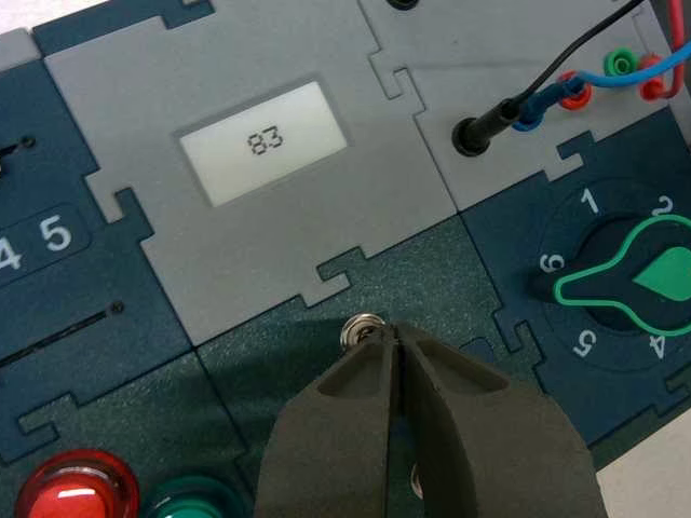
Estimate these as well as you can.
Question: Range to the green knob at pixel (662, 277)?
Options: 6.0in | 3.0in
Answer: 6.0in

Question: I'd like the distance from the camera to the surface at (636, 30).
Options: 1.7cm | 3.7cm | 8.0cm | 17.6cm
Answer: 17.6cm

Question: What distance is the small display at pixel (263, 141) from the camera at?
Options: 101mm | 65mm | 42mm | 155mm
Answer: 155mm

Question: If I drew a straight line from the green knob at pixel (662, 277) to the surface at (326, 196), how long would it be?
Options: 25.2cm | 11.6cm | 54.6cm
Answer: 11.6cm

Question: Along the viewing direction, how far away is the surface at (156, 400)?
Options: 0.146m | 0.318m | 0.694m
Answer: 0.146m

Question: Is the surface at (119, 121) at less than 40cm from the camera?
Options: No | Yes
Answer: Yes

